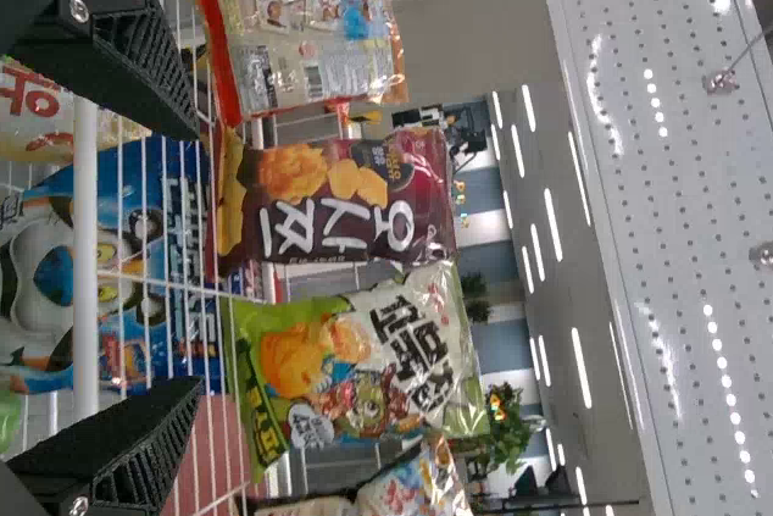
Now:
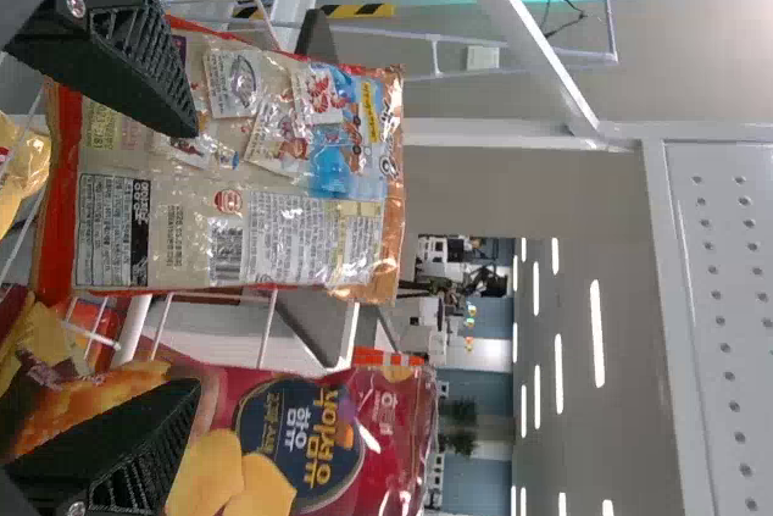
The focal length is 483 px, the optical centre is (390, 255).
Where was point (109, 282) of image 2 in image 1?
[259, 108]
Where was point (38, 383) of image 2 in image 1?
[255, 149]
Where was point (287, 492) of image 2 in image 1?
[383, 182]
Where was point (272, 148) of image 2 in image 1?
[319, 15]
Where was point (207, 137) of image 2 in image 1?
[283, 16]
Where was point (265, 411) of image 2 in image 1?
[361, 149]
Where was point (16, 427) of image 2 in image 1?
[255, 169]
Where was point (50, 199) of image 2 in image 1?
[215, 68]
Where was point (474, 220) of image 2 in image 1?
[445, 88]
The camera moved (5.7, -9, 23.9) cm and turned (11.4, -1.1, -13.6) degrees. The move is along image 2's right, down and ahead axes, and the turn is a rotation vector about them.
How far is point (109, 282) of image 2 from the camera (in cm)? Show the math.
Same point in image 1: (259, 108)
Lens distortion: small
Corrected for the turn = (259, 108) rotated by (-11.4, 1.1, 13.6) degrees = (300, 184)
Disparity in x = 300 - 109 = 191 px
Pixels from centre = 300 - 390 = -90 px
Depth = (focal length · move right - pixels from centre · move ahead) / disparity = (483 · 5.7 - (-90) · 23.9) / 191 = (2753.1 - (-2151)) / 191 = 4904.1 / 191 = 25.7 cm
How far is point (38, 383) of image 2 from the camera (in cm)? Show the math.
Same point in image 1: (255, 149)
Lens distortion: small
Corrected for the turn = (255, 149) rotated by (-11.4, 1.1, 13.6) degrees = (285, 220)
Disparity in x = 285 - 38 = 247 px
Pixels from centre = 285 - 390 = -105 px
Depth = (focal length · move right - pixels from centre · move ahead) / disparity = (483 · 5.7 - (-105) · 23.9) / 247 = (2753.1 - (-2509.5)) / 247 = 5262.6 / 247 = 21.3 cm
